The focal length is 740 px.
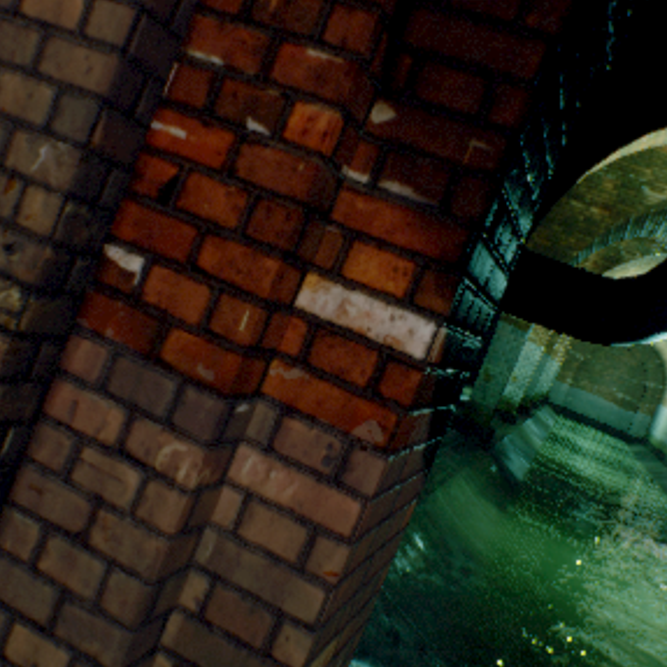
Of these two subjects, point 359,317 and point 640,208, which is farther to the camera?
point 640,208

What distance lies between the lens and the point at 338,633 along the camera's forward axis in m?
1.70

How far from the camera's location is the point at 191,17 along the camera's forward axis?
4.91 feet

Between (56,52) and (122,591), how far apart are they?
1.01 meters

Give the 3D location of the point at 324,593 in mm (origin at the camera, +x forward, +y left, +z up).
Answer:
(1447, 15, -507)

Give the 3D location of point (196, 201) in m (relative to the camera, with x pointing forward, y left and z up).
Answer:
(1.41, 0.25, 0.25)

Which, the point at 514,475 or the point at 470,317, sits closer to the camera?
the point at 470,317

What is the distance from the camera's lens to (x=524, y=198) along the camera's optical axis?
172cm

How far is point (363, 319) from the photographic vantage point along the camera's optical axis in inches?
57.4

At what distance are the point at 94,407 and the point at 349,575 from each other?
62cm

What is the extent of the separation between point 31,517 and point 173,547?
11.8 inches

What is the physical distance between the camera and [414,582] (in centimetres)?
472

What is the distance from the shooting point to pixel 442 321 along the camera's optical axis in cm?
141

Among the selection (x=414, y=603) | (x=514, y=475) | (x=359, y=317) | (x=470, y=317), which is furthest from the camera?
(x=514, y=475)

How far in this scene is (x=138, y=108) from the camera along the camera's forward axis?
1.47 metres

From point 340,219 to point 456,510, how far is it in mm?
5794

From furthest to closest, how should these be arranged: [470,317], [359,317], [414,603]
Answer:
[414,603], [470,317], [359,317]

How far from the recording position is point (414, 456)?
1.72 meters

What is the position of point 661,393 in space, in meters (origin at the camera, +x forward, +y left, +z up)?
(32.68, -14.72, -2.70)

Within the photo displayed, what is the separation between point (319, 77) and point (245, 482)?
80 cm

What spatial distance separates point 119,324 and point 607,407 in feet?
117

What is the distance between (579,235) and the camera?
10625 mm

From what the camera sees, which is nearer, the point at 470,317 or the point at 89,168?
the point at 89,168
